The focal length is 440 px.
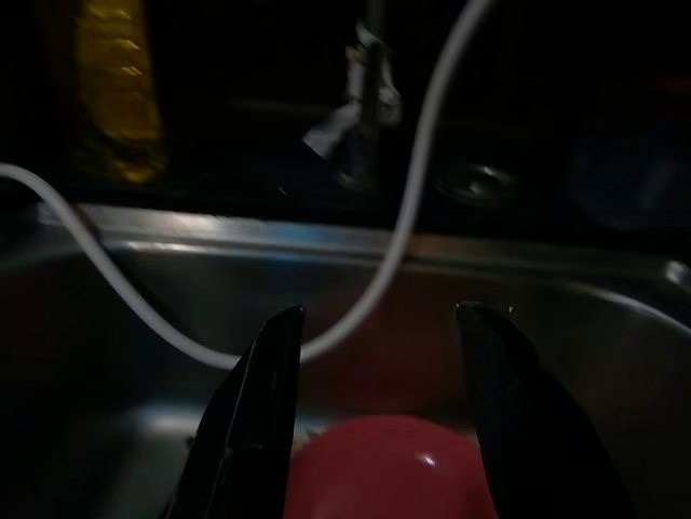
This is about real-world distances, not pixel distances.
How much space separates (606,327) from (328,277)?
0.209 meters

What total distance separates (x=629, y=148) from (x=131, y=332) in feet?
1.335

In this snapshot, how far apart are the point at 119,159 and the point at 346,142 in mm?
188

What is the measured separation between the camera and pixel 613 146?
330mm

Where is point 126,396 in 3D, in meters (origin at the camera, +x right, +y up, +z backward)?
(-0.191, -0.128, -0.385)

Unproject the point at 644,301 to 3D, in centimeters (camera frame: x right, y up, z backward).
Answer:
(21.4, -3.6, -31.1)

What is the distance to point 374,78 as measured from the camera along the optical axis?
288mm

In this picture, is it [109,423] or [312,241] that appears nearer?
[312,241]

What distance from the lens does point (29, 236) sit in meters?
0.327

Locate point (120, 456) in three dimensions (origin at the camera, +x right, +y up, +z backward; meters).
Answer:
(-0.191, -0.176, -0.373)

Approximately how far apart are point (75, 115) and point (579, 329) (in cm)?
43.2

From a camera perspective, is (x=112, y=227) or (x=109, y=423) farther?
(x=109, y=423)

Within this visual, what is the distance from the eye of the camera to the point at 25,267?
30.8 centimetres

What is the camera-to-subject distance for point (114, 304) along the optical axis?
336 millimetres

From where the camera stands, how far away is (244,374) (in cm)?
7.8

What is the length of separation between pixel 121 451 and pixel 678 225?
0.494 metres

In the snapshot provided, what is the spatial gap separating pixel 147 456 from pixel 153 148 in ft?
0.864

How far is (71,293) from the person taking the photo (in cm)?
32.3

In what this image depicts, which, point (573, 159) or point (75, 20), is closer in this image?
point (75, 20)

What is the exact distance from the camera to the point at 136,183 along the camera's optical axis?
35.7 centimetres

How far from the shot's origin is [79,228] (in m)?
0.320
